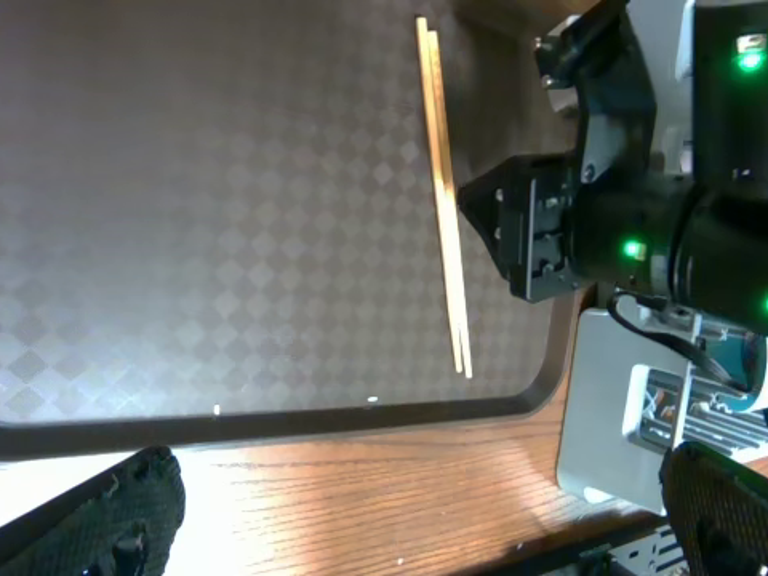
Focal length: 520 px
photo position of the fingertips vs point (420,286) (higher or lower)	lower
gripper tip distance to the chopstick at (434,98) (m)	0.297
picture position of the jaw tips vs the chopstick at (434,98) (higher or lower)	lower
